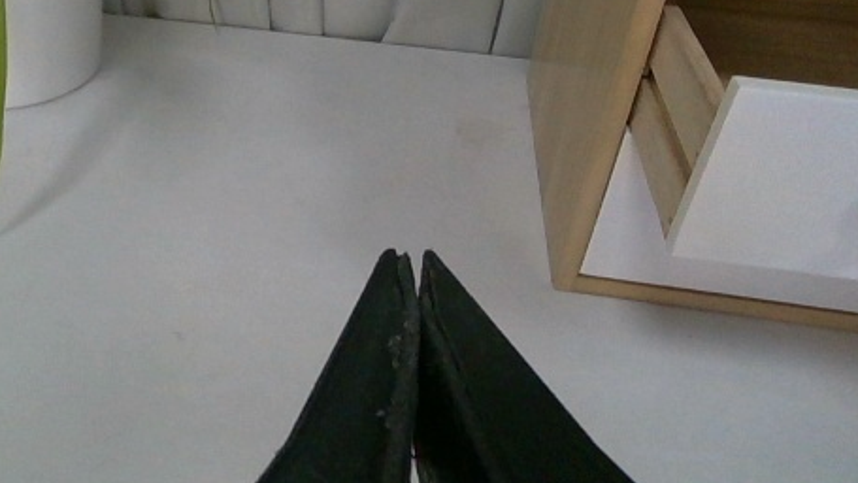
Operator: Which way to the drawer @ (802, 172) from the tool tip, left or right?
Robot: right
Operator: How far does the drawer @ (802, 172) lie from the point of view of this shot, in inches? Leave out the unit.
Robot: 10.5
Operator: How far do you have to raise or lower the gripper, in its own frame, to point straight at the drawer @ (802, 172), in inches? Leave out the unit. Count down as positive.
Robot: 2.9
